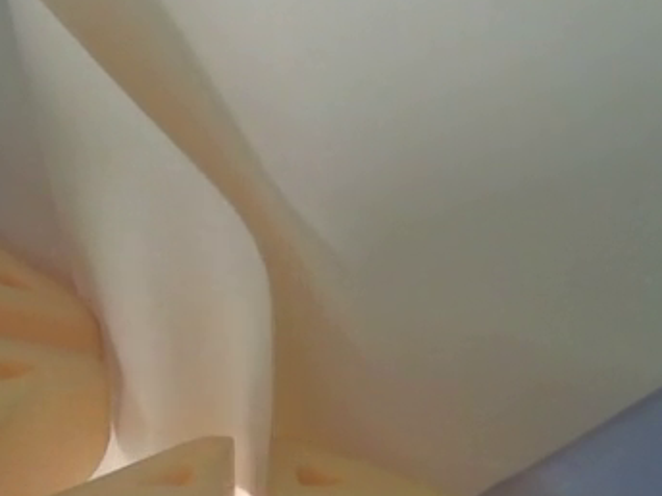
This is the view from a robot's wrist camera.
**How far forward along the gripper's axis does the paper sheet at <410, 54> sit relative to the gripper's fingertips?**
0.6 cm

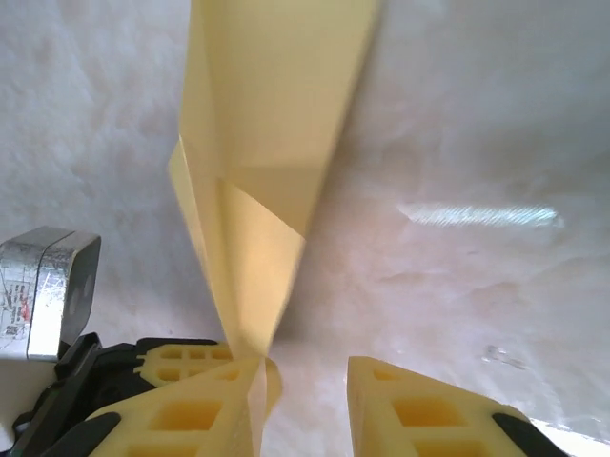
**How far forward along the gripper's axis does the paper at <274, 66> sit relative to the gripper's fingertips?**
13.7 cm

